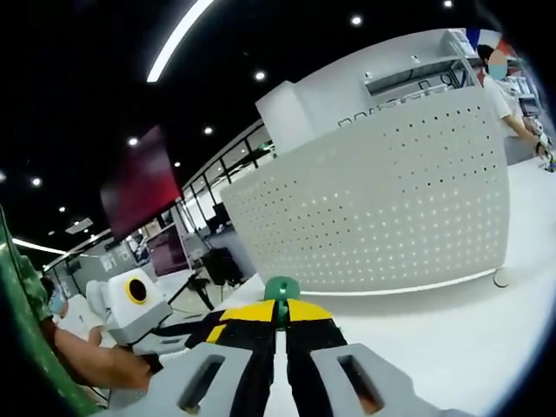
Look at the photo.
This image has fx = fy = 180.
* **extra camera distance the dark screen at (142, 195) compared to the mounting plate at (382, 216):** 32 centimeters.
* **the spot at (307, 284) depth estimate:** 48 centimeters.
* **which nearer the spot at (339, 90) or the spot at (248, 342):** The spot at (248, 342).
